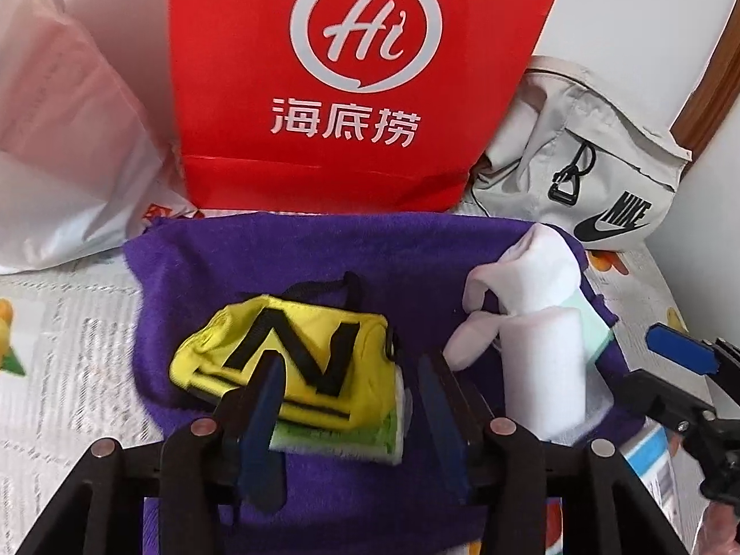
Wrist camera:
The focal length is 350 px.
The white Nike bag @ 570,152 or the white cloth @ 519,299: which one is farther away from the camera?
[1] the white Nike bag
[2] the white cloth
[1]
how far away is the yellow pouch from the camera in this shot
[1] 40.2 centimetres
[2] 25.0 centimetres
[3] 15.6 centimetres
[3]
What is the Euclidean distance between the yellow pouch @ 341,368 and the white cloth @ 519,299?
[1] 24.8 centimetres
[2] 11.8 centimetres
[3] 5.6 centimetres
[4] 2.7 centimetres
[2]
